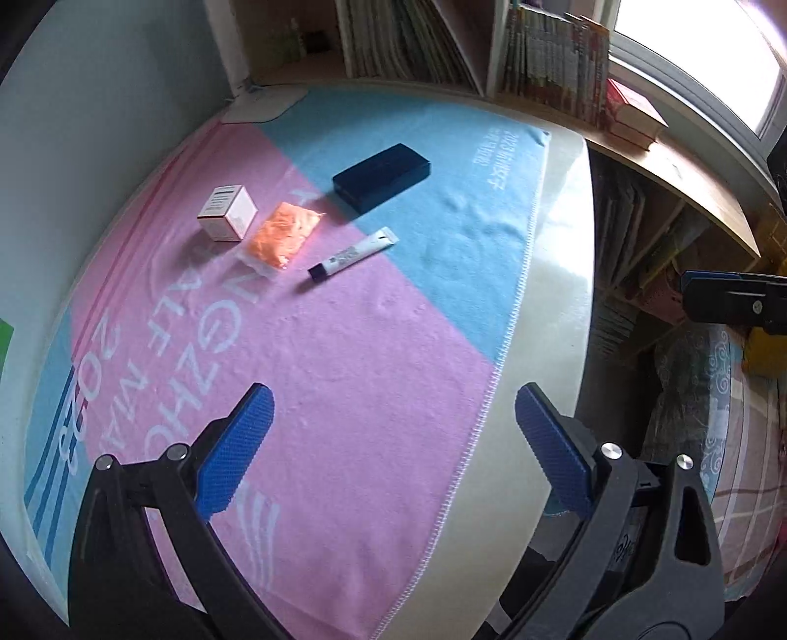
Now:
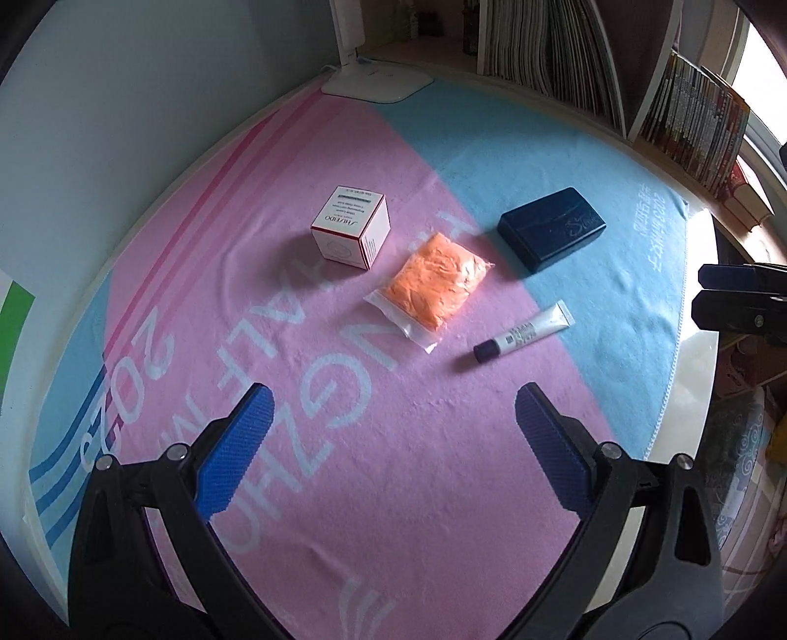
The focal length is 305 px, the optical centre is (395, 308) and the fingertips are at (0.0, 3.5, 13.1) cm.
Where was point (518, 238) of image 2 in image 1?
[345, 191]
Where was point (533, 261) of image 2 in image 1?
[357, 203]
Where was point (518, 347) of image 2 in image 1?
[344, 265]
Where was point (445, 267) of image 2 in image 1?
[284, 222]
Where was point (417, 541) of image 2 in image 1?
[283, 436]
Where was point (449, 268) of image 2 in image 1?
[287, 222]
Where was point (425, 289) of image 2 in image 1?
[271, 240]
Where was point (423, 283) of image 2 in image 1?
[269, 236]
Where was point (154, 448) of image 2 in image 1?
[108, 413]
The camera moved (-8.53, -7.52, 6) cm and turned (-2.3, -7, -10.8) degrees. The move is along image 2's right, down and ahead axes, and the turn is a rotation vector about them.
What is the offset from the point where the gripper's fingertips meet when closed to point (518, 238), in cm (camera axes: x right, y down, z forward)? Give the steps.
Same point in image 1: (345, 191)
Lens distortion: too large to triangulate
Depth by eye ~ 21.1 cm
Right of the camera ~ 9.3 cm
Down from the camera ~ -5.2 cm
Offset = (right, down, depth) - fingertips = (9.3, -5.2, 21.1) - (0.0, 3.5, 13.1) = (9.3, -8.7, 8.0) cm
Between the fingers? no
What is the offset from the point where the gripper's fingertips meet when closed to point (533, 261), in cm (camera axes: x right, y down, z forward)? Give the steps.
Same point in image 1: (357, 203)
Lens distortion: too large to triangulate
Depth by eye ~ 20.7 cm
Right of the camera ~ 10.3 cm
Down from the camera ~ -3.4 cm
Offset = (right, down, depth) - fingertips = (10.3, -3.4, 20.7) - (0.0, 3.5, 13.1) = (10.3, -6.9, 7.6) cm
Between the fingers? no
